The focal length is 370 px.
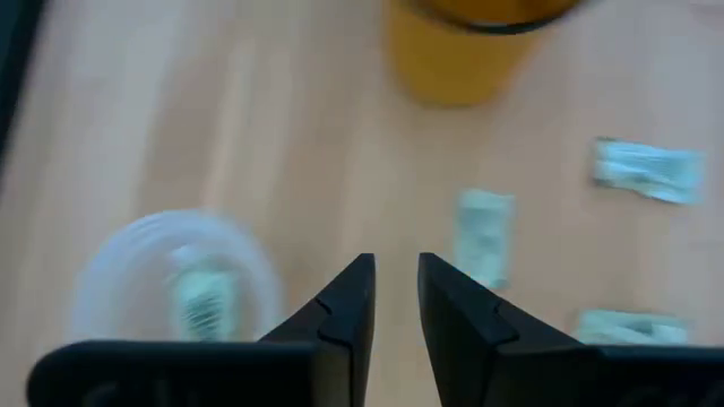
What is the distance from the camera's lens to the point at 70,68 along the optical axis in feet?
0.854

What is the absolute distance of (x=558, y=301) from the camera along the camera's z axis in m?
0.221

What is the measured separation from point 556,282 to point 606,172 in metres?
0.077

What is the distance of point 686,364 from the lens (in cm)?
3.3

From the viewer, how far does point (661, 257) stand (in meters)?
0.221

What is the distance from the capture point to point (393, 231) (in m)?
0.233

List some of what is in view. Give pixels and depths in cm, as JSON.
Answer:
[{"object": "cup", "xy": [171, 287], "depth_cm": 22.9}]

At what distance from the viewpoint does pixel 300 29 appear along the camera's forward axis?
0.256 meters

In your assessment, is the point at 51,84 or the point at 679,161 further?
the point at 51,84

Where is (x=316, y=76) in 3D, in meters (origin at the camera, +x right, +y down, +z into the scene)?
(-0.034, -0.090, 0.250)

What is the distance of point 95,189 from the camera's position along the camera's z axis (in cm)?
24.7

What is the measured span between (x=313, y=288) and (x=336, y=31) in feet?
0.578

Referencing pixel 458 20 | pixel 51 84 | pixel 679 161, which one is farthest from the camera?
pixel 51 84

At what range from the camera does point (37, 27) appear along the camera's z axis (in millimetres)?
261

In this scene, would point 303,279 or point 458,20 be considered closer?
point 458,20

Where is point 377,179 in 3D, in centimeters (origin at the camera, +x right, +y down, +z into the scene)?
(0.8, -1.8, 23.8)

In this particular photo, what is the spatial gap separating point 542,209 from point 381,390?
0.149 meters

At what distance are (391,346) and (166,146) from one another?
0.655 ft
